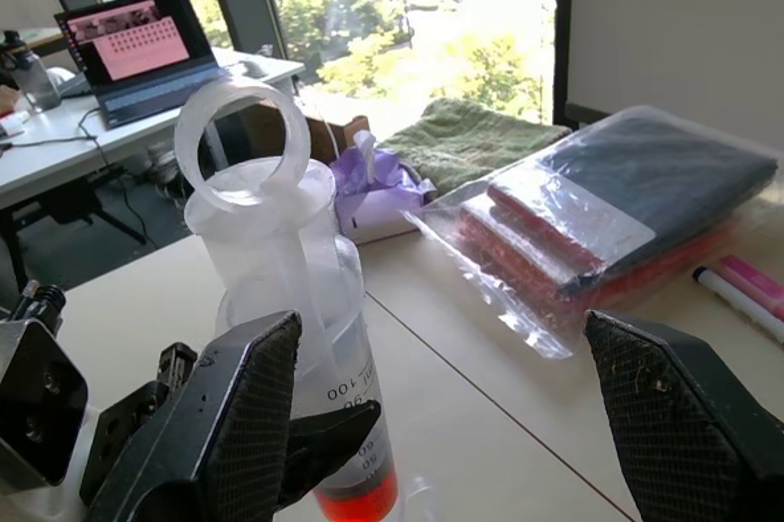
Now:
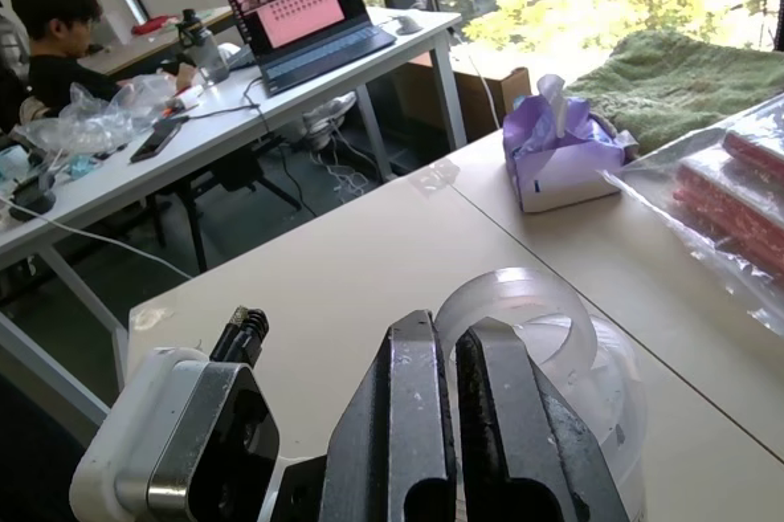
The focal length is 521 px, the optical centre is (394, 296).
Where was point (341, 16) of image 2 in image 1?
[185, 55]
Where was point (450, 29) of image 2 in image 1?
[295, 77]
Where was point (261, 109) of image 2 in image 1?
[99, 141]
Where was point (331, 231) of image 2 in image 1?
[171, 261]
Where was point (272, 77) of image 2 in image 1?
[111, 109]
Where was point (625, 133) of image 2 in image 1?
[427, 180]
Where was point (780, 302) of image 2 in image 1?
[519, 308]
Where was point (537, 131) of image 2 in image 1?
[352, 178]
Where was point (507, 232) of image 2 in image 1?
hidden
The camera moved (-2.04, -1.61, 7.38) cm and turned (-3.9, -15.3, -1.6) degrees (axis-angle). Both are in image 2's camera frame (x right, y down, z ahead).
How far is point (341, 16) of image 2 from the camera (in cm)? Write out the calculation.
Same point in image 1: (185, 55)
Lens distortion: small
Without the rotation = (185, 55) rotated by (3.9, 15.3, 1.6) degrees = (337, 24)
Disparity in y = 24 - 16 = 8 px, too small to triangulate
Estimated depth ~ 132.0 cm
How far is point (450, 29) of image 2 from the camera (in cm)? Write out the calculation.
Same point in image 1: (295, 77)
Lens distortion: small
Without the rotation = (295, 77) rotated by (3.9, 15.3, 1.6) degrees = (441, 36)
Disparity in x = 441 - 450 = -9 px, too small to triangulate
Estimated depth ~ 124.6 cm
